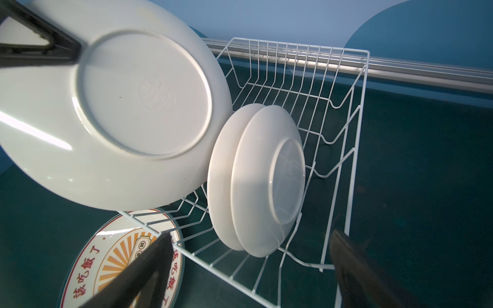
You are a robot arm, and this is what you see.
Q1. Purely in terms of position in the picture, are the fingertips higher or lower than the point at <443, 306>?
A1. higher

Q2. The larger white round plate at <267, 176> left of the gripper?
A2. no

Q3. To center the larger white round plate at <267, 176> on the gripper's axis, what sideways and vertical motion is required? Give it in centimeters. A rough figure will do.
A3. right: 3 cm and down: 4 cm

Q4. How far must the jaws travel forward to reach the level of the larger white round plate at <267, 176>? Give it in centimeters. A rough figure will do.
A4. 10 cm

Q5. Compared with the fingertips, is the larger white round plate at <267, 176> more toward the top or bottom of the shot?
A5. top

